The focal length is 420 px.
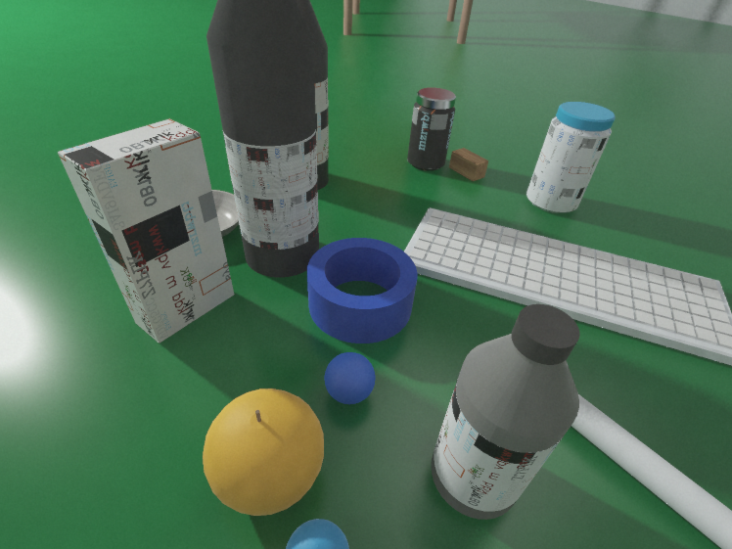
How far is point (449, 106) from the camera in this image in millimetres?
631

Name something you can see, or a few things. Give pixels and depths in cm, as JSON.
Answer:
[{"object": "keyboard", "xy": [580, 284], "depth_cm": 46.9}, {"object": "box", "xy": [155, 222], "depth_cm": 33.8}, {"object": "jar", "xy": [570, 156], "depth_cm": 55.5}]

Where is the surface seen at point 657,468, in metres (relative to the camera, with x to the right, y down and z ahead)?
(0.213, 0.142, 0.303)

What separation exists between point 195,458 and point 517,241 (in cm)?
42.3

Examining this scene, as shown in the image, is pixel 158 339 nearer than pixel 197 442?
No

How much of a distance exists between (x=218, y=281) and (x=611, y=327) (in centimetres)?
40.8

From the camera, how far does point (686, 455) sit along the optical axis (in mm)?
338

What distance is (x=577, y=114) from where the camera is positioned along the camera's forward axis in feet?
1.755

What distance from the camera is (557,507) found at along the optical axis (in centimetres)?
30.2

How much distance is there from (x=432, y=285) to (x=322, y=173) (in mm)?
254

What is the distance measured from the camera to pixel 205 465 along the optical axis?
263 millimetres

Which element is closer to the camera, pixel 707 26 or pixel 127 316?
pixel 127 316

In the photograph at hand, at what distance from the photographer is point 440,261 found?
491 millimetres

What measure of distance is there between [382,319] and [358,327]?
0.077 feet

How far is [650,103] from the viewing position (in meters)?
1.035

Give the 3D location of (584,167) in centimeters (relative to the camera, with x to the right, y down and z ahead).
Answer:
(29.3, -14.3, 56.3)

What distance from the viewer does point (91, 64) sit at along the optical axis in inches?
40.47

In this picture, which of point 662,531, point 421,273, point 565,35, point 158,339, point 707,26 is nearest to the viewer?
point 662,531
